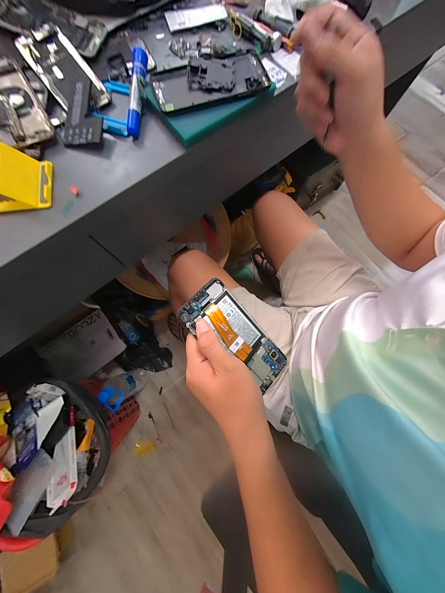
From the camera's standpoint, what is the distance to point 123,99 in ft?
1.01

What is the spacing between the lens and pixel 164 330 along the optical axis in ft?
3.10

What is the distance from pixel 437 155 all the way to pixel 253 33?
5.094 ft

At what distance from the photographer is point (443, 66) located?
138.9 centimetres

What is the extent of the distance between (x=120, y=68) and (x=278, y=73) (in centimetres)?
24.4

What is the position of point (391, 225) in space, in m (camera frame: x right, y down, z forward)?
(0.299, -0.125, 0.354)

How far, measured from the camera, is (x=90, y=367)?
0.80 meters

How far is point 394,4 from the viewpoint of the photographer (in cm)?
35.0

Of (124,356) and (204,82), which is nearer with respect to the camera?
(204,82)

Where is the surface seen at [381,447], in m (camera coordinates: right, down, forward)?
(0.123, 0.117, 0.156)

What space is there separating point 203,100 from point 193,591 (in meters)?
1.41

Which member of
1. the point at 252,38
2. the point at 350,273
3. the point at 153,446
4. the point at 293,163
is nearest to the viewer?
the point at 252,38

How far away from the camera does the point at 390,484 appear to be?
0.461ft

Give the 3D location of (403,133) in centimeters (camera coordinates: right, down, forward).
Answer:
(107.9, -97.4, 119.8)

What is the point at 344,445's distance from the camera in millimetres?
204

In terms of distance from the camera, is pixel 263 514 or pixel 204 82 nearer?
pixel 263 514

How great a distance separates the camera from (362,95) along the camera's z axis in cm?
22.5

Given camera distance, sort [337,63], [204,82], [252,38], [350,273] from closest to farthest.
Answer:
[337,63] → [204,82] → [252,38] → [350,273]

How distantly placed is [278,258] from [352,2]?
45.9cm

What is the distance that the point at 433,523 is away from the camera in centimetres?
11.3

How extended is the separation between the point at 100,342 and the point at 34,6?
84.3cm

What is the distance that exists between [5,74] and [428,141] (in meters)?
1.89

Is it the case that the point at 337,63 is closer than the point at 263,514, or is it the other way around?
the point at 263,514
